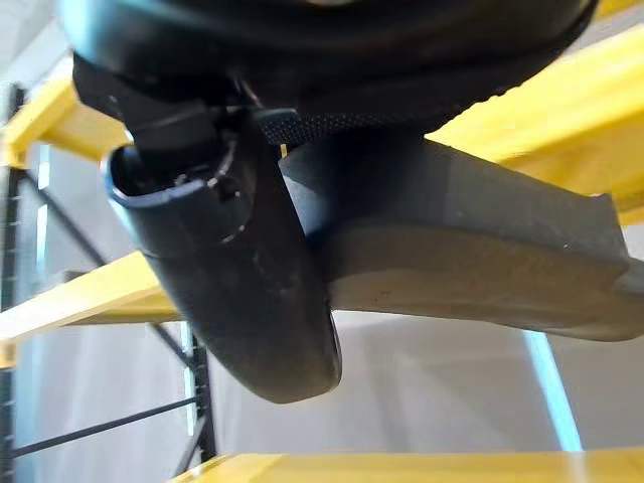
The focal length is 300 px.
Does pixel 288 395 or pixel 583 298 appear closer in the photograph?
pixel 288 395

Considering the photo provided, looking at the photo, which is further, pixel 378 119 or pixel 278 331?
pixel 278 331

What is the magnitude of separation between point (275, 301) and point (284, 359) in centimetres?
2.3

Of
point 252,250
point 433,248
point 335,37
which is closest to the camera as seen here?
point 335,37

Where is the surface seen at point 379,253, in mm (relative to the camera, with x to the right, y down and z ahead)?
(18, 0, 94)

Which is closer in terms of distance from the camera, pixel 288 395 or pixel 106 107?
pixel 106 107

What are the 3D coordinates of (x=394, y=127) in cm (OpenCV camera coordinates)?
(2.2, -3.7, 9.0)

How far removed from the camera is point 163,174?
61mm

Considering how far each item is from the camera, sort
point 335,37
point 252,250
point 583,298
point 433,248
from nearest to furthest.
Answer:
point 335,37 < point 252,250 < point 433,248 < point 583,298

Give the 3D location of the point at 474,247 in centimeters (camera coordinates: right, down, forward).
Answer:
(5.0, -0.2, 10.0)

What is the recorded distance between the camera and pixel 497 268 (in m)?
0.11

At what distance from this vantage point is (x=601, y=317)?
0.15 metres

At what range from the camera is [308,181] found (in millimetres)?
98

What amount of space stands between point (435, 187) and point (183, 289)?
76mm

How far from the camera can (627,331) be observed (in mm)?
167

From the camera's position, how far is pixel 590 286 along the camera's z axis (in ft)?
0.43

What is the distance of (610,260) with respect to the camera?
0.394 ft

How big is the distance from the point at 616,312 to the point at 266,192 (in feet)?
0.60

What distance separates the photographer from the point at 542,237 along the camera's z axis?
0.355ft

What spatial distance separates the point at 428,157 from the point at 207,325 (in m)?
0.08

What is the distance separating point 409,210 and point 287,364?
0.06m

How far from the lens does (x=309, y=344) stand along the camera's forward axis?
8.9 cm

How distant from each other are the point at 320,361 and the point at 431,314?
0.06 m
